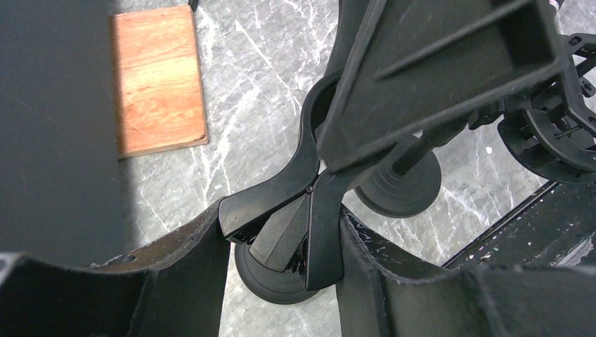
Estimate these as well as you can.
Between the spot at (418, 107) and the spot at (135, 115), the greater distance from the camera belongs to the spot at (135, 115).
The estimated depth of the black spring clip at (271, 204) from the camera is 114 millimetres.
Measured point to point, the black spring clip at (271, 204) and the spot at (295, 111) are 300 millimetres apart.
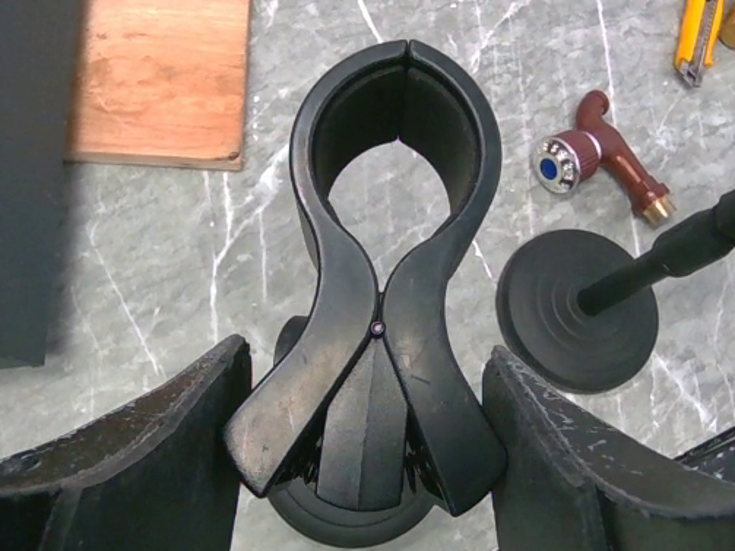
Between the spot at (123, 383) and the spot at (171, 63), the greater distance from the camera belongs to the spot at (171, 63).
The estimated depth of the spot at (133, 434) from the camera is 89 millimetres.
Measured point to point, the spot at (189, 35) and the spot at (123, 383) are 228 millimetres apart.
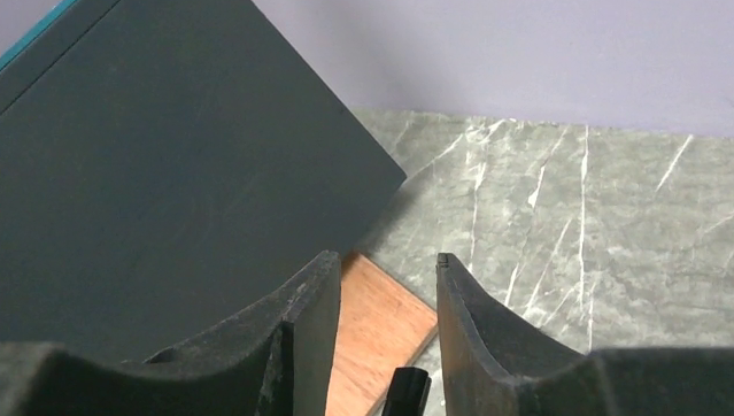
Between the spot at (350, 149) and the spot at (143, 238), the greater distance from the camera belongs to the spot at (350, 149).
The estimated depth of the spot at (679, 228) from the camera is 397 millimetres.
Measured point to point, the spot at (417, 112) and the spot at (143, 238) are 323 millimetres apart.
